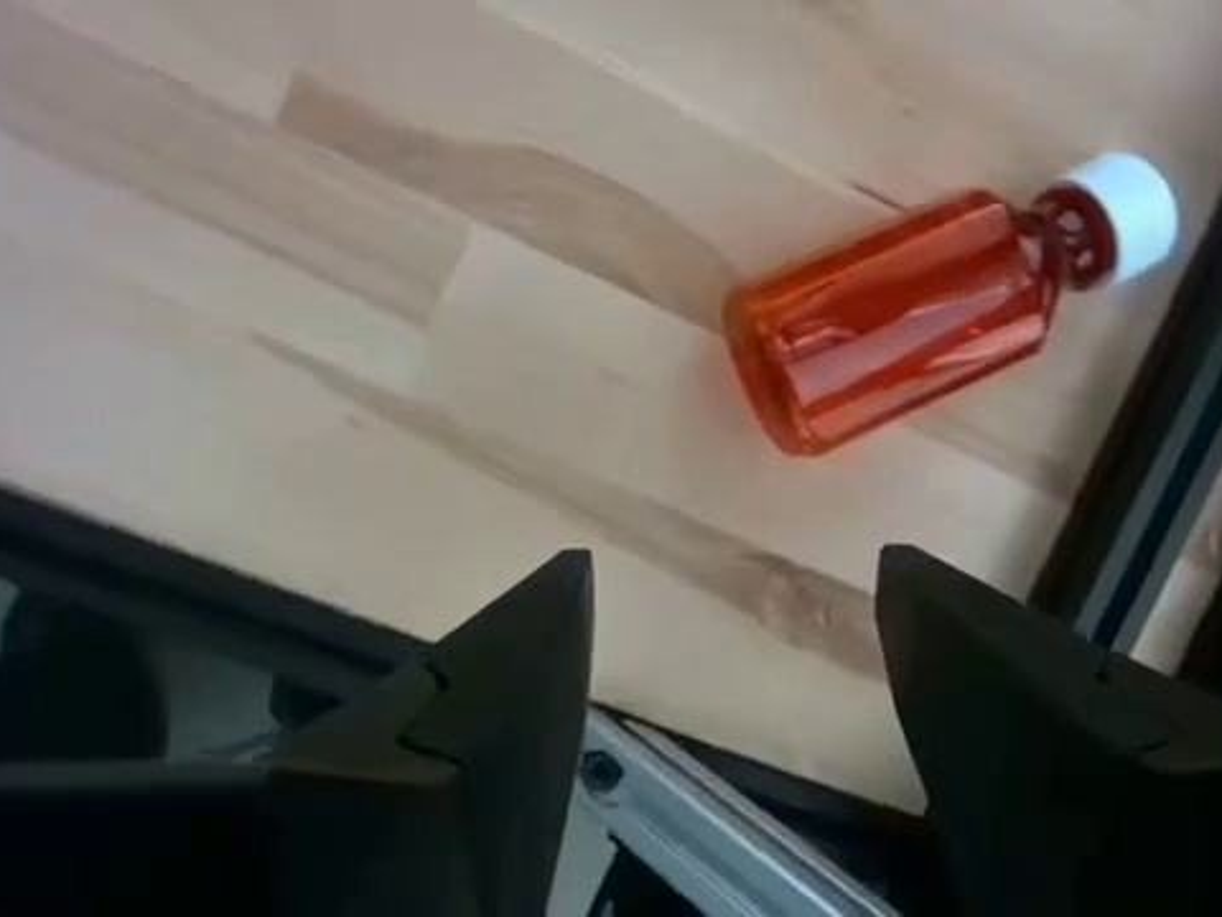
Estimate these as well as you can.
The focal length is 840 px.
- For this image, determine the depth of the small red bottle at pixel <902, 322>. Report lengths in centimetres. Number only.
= 19.1
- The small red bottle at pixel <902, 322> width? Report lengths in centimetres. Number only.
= 4.2
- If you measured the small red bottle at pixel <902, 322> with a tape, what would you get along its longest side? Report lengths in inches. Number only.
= 4.4
